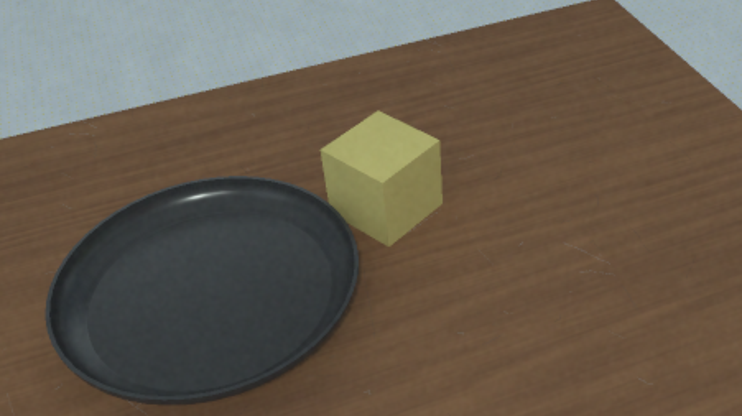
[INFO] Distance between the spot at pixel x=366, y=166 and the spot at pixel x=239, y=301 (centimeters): 9.9
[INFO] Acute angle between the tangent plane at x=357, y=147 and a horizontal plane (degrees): 0
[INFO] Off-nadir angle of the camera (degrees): 49
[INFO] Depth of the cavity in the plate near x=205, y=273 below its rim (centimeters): 1.5
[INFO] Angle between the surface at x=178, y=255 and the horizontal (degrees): 0
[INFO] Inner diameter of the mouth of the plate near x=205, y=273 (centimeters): 15.7
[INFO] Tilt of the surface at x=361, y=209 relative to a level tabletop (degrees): 90
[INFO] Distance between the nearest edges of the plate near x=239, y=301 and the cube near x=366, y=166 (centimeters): 0.7
